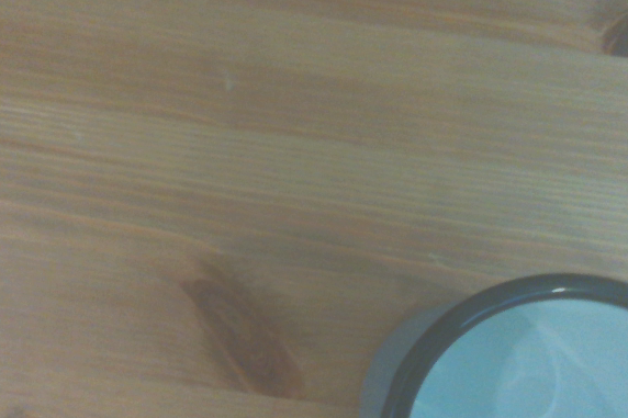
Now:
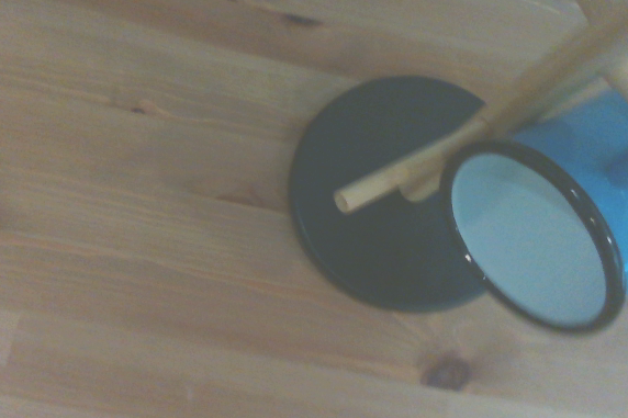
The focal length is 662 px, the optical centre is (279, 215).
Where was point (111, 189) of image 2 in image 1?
out of view
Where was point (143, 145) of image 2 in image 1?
out of view
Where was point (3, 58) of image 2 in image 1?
out of view
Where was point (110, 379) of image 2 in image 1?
[102, 59]
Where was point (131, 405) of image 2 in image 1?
[137, 98]
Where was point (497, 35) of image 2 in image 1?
out of view
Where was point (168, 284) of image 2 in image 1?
out of view
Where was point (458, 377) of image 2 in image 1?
out of view
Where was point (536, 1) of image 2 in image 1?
out of view
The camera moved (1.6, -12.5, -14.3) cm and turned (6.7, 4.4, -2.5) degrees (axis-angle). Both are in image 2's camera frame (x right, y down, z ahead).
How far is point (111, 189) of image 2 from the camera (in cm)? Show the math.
Match in image 1: out of view, so can't triangulate
Estimated depth ≈ 41.0 cm
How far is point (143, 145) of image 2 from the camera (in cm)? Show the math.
Match in image 1: out of view, so can't triangulate
Estimated depth ≈ 41.8 cm
